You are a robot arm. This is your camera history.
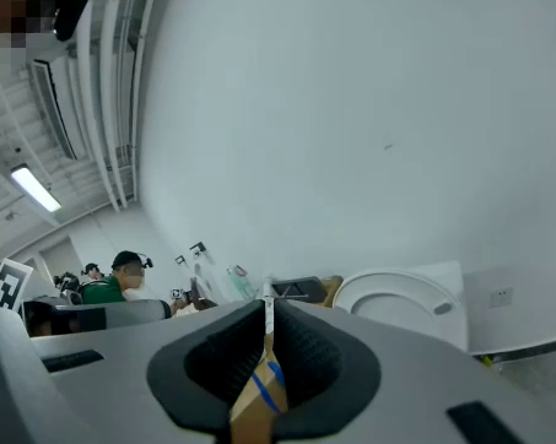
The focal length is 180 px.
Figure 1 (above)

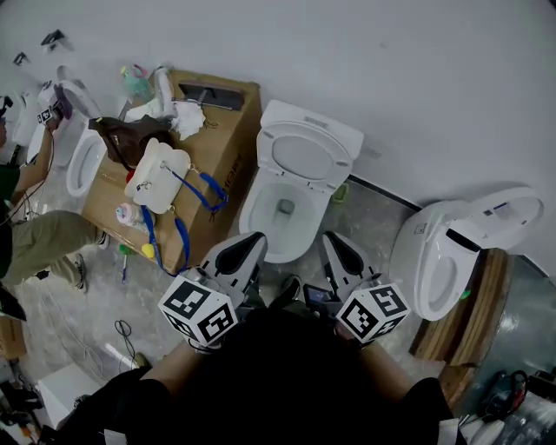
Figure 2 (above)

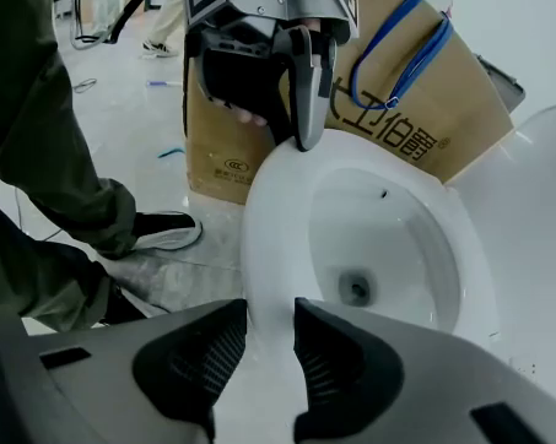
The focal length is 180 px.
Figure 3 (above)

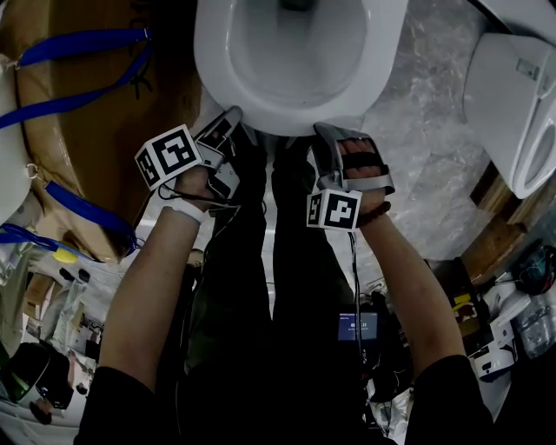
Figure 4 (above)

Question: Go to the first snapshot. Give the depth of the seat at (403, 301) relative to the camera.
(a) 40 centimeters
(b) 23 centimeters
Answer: (a)

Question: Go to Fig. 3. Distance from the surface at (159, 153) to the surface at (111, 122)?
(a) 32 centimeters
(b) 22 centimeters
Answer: (a)

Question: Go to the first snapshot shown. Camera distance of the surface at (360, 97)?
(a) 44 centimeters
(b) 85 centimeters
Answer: (a)

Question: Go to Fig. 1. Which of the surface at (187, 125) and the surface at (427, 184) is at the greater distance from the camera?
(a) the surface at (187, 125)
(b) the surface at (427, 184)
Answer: (a)

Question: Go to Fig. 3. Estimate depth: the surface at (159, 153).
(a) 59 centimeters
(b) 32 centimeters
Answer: (a)

